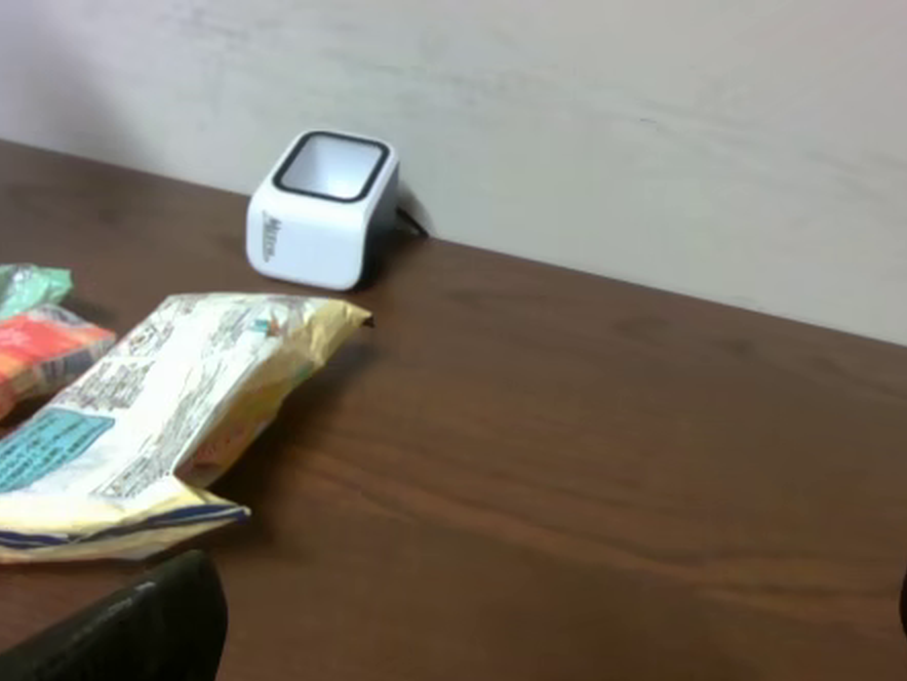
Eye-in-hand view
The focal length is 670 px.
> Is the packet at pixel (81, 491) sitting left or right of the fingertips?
Left.
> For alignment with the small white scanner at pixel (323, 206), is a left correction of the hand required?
Yes.
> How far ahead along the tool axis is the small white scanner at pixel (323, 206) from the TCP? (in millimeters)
415 mm.
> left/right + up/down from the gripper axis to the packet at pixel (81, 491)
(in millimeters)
Left by 176 mm / down by 73 mm.
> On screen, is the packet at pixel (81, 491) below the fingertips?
No.
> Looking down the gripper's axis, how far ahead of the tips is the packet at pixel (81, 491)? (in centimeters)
13.0 cm.
